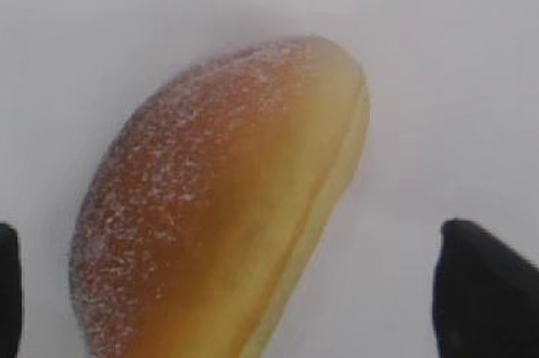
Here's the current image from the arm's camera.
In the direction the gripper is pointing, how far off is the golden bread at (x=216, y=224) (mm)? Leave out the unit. 44
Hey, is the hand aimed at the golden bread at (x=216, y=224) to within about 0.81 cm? no
